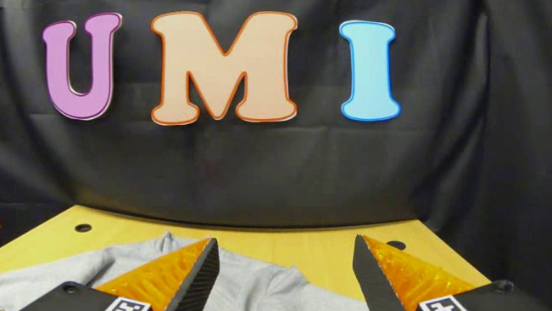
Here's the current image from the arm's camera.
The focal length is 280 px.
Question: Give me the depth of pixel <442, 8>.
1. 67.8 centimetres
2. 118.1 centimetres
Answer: 1. 67.8 centimetres

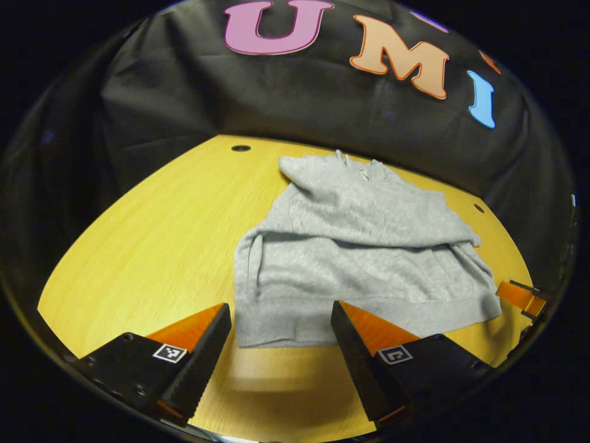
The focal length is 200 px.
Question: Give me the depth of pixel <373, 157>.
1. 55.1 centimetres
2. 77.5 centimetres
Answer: 1. 55.1 centimetres

